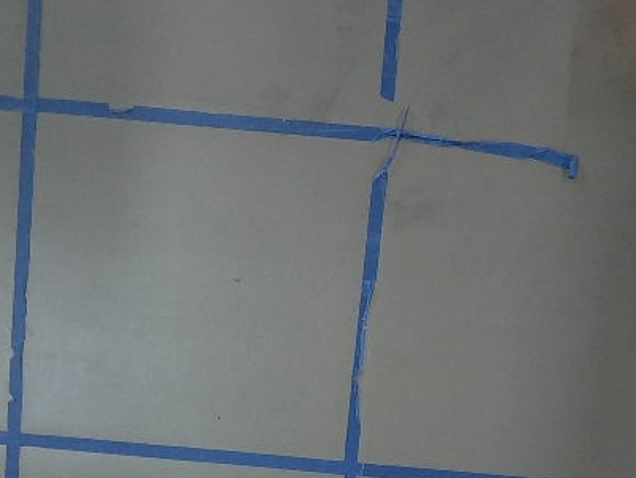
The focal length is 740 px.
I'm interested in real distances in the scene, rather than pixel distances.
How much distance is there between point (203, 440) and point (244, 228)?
0.157 m

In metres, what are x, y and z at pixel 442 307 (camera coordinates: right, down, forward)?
(0.088, 0.049, 0.516)

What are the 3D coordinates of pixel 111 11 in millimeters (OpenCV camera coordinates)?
(-140, -154, 513)

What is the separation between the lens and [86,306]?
0.525m

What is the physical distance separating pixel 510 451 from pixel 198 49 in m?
0.358

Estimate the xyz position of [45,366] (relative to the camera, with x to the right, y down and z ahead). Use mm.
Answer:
(-196, 92, 528)

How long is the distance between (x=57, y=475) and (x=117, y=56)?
303mm

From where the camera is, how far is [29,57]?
51.7cm

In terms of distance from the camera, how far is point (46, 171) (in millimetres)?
521

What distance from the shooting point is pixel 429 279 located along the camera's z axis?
516 millimetres

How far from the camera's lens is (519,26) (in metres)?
0.504

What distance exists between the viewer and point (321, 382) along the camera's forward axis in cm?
52.2

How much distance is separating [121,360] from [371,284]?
0.614ft

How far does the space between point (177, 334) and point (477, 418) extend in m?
0.223

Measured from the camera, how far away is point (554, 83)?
506 millimetres

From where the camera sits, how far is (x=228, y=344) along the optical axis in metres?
0.523

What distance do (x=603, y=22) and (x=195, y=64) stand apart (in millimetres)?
279

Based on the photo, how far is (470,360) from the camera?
0.518 metres
